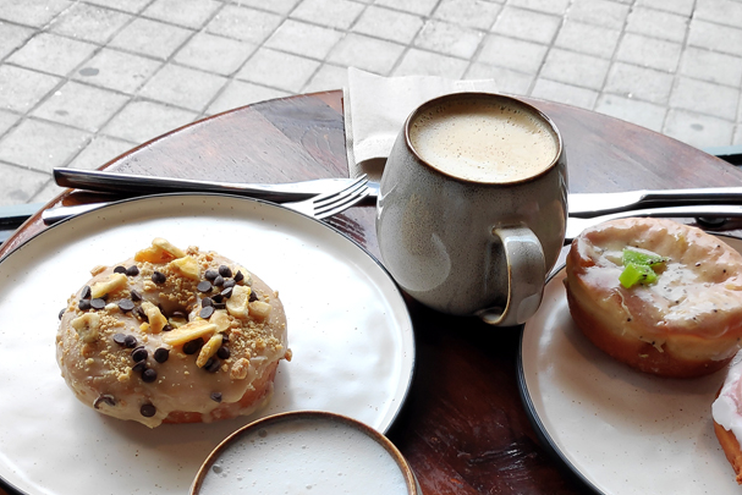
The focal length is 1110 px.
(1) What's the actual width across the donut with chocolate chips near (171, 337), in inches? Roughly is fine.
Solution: 4
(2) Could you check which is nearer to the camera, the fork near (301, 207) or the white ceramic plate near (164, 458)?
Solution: white ceramic plate
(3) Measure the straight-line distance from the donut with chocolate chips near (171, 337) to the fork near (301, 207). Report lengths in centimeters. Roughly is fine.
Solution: 14
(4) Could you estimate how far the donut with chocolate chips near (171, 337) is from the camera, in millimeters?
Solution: 488
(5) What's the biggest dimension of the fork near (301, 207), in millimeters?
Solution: 174
